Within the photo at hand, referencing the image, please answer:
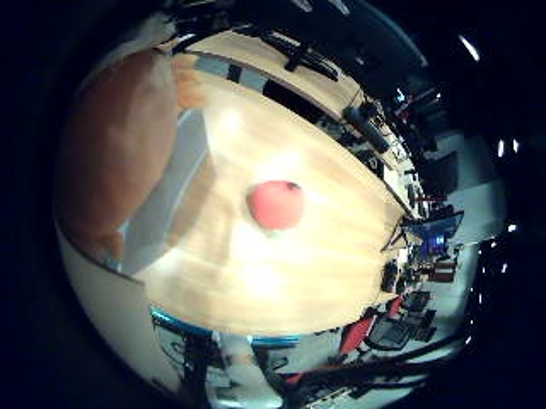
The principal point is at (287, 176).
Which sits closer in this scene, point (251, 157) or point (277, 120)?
point (251, 157)

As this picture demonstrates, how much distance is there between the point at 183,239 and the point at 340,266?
48.6 centimetres

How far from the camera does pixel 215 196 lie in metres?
0.287

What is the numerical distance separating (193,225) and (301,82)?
23.63 inches

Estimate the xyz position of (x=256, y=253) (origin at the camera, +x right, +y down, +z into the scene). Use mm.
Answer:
(-69, 165, 298)

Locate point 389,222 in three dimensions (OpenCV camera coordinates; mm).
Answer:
(681, 228, 665)

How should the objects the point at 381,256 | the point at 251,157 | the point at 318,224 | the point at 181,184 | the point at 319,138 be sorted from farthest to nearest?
the point at 381,256
the point at 319,138
the point at 318,224
the point at 251,157
the point at 181,184

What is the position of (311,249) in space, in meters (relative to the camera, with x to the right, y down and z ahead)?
(0.080, 0.187, 0.358)

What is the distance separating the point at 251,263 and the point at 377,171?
1764 mm

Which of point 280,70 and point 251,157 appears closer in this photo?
point 251,157

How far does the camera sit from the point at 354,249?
429mm

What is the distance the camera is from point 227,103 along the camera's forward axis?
348mm

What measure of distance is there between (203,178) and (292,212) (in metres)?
0.228

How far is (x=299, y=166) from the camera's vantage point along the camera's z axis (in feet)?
1.317

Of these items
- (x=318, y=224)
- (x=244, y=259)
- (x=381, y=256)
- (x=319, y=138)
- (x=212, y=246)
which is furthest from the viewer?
(x=381, y=256)

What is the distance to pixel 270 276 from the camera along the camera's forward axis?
0.295 m

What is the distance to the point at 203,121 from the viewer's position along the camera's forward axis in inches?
8.23

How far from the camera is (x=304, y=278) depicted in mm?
330

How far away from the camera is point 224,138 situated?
0.323 m

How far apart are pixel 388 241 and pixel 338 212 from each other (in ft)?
1.850

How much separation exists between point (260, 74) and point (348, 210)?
2.015 feet

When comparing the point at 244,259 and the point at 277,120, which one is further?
the point at 277,120

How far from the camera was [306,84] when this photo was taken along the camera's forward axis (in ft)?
1.406
